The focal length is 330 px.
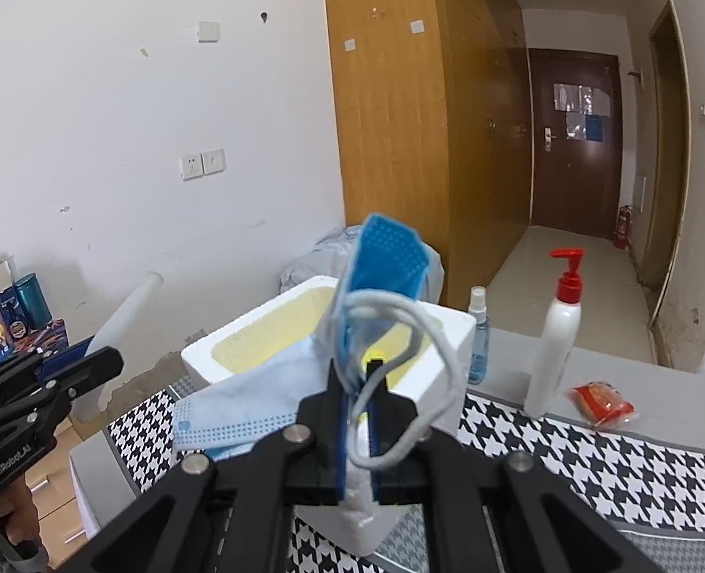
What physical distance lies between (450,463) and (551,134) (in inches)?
151.84

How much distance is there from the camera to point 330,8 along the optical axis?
1229 millimetres

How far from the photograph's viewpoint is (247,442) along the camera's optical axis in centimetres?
13.1

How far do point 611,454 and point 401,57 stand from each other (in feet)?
4.93

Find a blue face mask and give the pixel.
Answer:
(382,261)

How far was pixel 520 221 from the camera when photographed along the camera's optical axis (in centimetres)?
290.1

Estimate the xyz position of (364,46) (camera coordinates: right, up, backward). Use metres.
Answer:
(0.053, 1.112, -1.248)

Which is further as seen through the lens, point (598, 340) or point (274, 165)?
point (598, 340)

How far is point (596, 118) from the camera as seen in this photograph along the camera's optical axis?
95.27 inches

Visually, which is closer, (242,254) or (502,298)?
(242,254)

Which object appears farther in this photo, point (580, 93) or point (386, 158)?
point (580, 93)

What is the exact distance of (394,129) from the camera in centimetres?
136.3

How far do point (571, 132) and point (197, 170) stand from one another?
138.53 inches

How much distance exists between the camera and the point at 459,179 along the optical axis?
140.9cm

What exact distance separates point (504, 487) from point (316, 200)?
1581 millimetres

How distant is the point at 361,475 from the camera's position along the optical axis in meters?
0.16

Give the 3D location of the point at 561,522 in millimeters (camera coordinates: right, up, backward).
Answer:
(46, -52, -48)

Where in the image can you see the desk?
[625, 461]

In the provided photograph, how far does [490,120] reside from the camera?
1.68 metres

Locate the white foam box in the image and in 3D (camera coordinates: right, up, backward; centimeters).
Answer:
(258, 342), at (-8.5, -5.0, -28.8)
